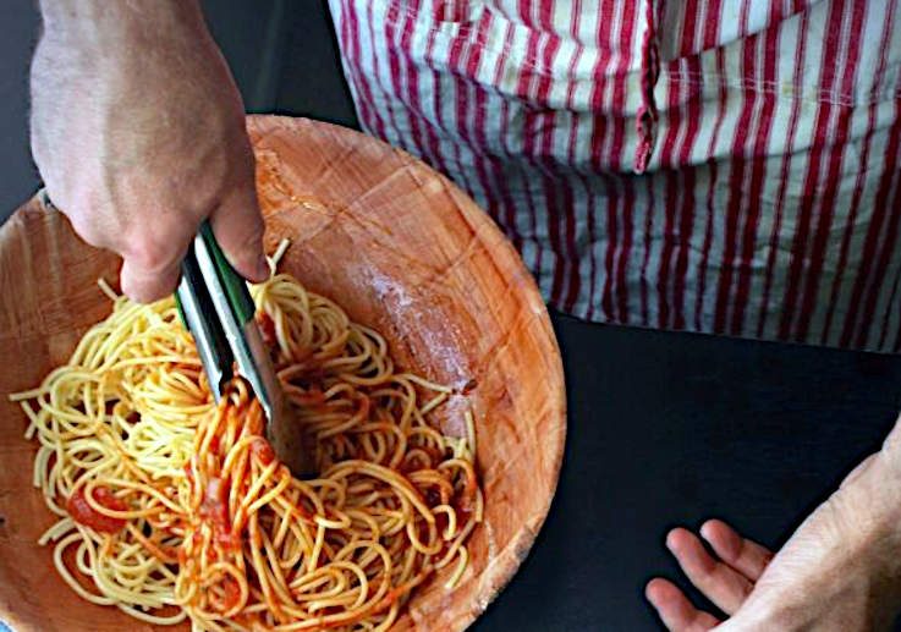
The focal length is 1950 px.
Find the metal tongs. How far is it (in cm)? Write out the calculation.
Position in the image: (234, 339)
Endpoints: (190, 248), (297, 473)
Span in the image = sqrt((297 - 190)**2 + (473 - 248)**2) = 249 px
True span ~ 14.0 cm
Depth = focal length * true span / span in the image = 1950 * 14.0 / 249 = 109.6 cm
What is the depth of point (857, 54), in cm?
116.4
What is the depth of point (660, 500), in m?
1.270
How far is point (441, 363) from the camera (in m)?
1.237
